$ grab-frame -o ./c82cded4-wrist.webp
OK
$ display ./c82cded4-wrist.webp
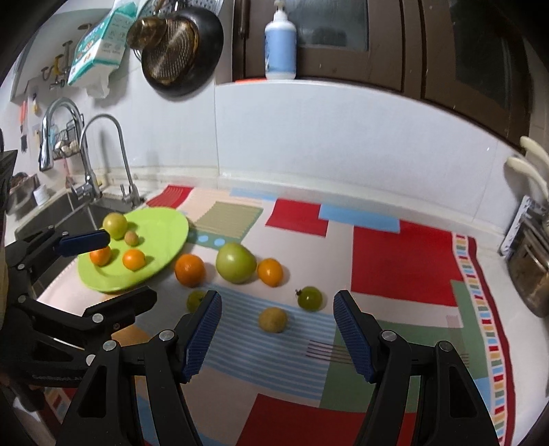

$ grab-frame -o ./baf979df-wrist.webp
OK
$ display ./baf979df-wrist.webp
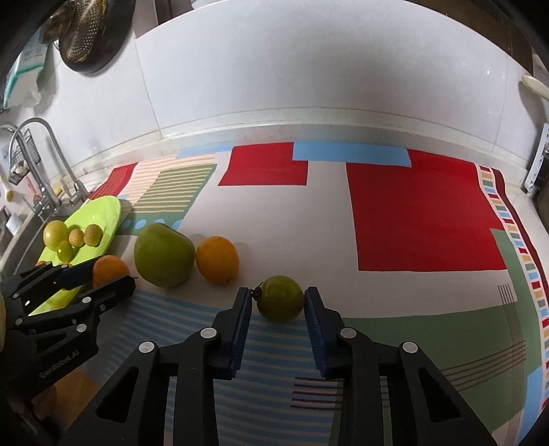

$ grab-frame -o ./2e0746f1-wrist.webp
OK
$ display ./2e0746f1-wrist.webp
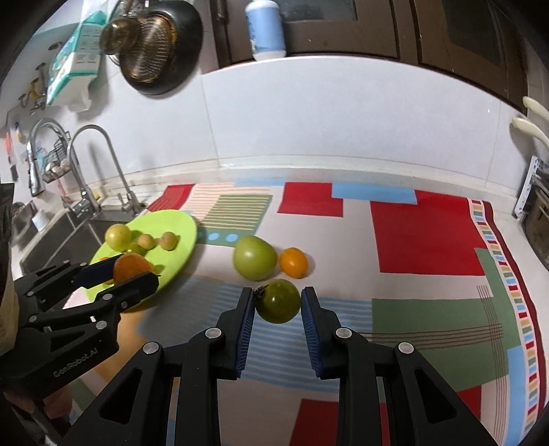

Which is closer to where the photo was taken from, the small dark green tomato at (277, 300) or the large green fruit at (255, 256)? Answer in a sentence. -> In this photo, of the small dark green tomato at (277, 300) and the large green fruit at (255, 256), the one closer to the camera is the small dark green tomato.
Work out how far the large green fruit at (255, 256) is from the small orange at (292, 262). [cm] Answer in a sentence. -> The large green fruit at (255, 256) and the small orange at (292, 262) sit about 4 centimetres from each other.
